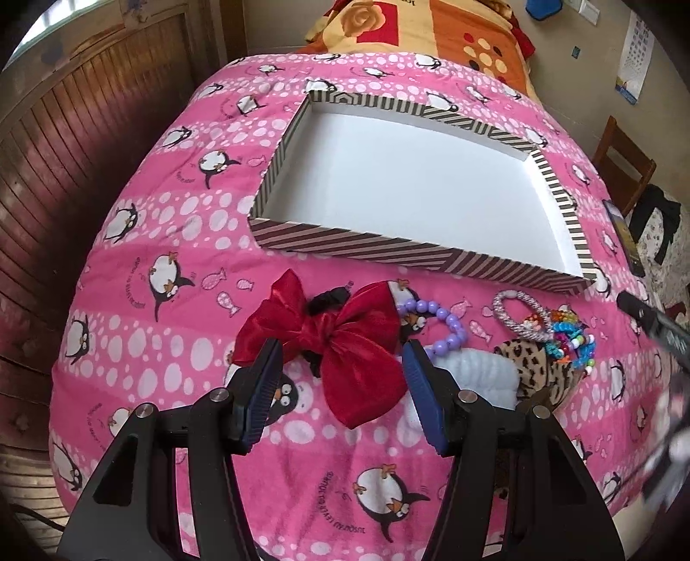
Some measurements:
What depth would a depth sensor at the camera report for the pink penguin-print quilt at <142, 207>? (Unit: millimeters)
215 millimeters.

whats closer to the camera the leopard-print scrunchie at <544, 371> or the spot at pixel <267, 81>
The leopard-print scrunchie at <544, 371>.

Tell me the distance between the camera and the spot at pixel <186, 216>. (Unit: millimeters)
213 millimeters.

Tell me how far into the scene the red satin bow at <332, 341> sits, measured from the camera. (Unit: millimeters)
152 millimeters.

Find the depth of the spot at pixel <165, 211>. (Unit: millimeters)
214 millimeters.

